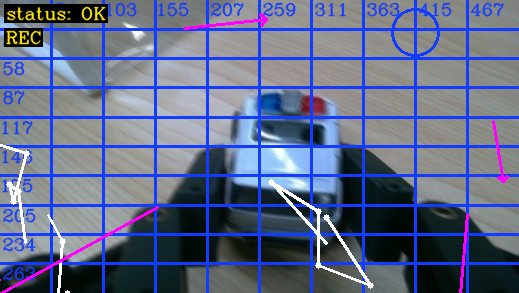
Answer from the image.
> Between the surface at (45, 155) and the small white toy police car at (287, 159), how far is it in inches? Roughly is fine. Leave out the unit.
4
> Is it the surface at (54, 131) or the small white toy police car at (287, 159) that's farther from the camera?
surface at (54, 131)
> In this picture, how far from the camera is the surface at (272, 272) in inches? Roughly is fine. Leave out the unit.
4
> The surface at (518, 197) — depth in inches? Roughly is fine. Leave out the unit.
4
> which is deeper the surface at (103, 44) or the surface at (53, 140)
surface at (103, 44)
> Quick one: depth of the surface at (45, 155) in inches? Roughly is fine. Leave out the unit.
5
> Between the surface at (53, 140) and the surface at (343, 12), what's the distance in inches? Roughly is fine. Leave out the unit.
7
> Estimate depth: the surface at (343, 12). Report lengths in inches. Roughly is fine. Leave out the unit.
7
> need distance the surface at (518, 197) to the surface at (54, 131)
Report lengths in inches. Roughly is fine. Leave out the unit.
8
